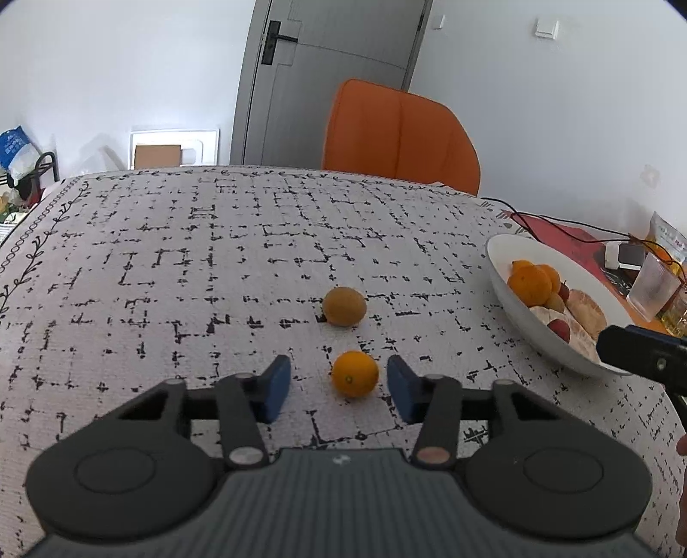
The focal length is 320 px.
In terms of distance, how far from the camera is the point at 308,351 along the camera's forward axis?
0.18m

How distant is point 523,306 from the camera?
0.682 feet

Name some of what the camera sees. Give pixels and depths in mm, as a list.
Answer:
- plate (515, 300): 216 mm
- tablecloth (171, 266): 211 mm
- small orange (355, 373): 157 mm

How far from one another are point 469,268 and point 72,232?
0.40 m

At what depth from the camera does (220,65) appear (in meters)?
1.17

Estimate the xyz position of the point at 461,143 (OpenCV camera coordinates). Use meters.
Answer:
(0.331, -0.394, 0.770)

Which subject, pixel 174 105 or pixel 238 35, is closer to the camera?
pixel 238 35

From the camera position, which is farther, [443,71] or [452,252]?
[443,71]

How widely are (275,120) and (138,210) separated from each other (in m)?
1.40

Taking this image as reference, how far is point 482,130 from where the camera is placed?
3.582ft

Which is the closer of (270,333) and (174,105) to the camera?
(270,333)

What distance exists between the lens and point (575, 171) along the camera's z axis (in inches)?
29.10

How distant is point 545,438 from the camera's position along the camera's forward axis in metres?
0.06

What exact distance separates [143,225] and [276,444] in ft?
0.74

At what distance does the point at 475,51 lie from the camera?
3.329 feet

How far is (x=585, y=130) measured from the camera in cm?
67.1

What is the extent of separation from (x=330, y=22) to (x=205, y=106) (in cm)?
74.8

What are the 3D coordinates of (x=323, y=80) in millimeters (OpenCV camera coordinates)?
(-88, -1041, 1366)
